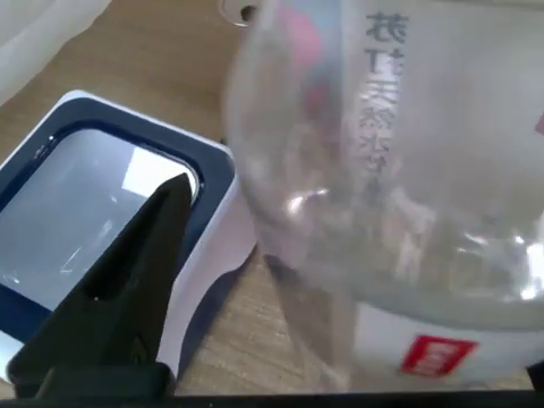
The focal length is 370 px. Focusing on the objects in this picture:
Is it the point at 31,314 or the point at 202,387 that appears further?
the point at 202,387

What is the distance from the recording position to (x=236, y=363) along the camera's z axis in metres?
0.181

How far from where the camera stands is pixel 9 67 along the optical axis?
220mm

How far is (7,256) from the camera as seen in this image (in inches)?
5.89

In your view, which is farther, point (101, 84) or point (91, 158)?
point (101, 84)

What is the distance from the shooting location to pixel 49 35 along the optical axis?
0.240 m

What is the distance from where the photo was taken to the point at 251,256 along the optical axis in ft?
0.670

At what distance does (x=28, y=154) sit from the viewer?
164mm

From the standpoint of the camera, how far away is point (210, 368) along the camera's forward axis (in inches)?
7.08

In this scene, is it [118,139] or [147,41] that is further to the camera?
[147,41]

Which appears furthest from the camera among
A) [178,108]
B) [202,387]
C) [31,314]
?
[178,108]

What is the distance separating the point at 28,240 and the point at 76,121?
0.182 feet

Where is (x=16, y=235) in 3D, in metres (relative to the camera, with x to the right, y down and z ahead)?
(-0.102, 0.012, 0.153)

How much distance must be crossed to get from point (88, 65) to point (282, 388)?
10.07 inches

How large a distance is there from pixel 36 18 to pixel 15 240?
0.152m

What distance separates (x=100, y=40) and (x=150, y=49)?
38mm

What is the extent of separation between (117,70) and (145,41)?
0.036 m

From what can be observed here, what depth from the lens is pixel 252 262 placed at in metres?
0.204

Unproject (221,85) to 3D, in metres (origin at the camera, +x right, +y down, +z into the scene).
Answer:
(-0.036, -0.087, 0.273)

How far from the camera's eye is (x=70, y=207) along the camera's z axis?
0.160m

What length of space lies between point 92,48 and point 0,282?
8.08 inches

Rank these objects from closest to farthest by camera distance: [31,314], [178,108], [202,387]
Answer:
1. [31,314]
2. [202,387]
3. [178,108]

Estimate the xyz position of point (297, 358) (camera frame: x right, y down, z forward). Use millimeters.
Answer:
(13, 76, 182)
